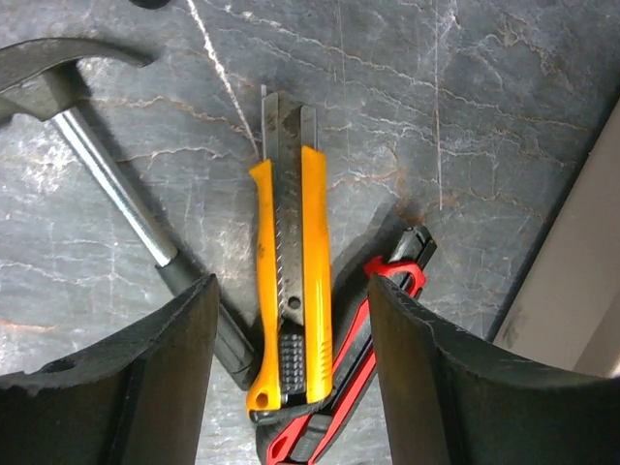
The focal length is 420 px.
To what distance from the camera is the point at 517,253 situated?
218 millimetres

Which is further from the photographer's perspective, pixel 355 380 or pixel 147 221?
pixel 355 380

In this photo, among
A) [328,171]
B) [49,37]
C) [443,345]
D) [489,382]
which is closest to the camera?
[489,382]

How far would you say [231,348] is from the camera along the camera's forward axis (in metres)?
0.187

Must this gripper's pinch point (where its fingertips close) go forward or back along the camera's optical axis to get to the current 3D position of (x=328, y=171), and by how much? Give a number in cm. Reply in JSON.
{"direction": "forward", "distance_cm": 2.6}

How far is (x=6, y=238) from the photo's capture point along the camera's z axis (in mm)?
156

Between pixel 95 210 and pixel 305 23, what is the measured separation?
105 mm

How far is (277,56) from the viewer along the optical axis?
0.499 feet

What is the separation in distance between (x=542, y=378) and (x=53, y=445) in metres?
0.068

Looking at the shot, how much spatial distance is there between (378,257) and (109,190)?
114 mm

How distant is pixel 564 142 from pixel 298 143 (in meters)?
0.129

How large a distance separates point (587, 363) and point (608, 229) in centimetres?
8.6

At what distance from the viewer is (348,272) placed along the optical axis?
0.198 m

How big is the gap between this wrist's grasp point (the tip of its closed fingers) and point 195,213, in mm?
53

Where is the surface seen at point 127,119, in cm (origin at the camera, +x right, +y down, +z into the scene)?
(-6.6, -4.1, 14.9)

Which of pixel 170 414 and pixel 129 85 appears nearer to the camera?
pixel 170 414

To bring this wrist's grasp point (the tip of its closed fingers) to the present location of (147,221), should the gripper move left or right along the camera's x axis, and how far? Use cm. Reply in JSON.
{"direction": "left", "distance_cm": 5.6}

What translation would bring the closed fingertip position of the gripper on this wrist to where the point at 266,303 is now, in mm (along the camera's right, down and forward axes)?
(-12, 10, 23)

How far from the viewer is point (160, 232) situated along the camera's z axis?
16.2 cm

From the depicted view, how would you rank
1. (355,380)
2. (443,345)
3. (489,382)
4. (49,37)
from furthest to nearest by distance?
(355,380)
(49,37)
(443,345)
(489,382)

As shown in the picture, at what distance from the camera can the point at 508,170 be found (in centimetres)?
19.5

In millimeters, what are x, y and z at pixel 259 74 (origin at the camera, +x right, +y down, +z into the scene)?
(-19, -58, 153)

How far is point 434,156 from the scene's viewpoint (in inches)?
7.22

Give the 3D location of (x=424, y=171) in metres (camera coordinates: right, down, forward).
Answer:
(0.050, -0.027, 0.186)

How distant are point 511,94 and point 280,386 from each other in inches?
6.28

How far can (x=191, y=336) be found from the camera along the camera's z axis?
10.6cm
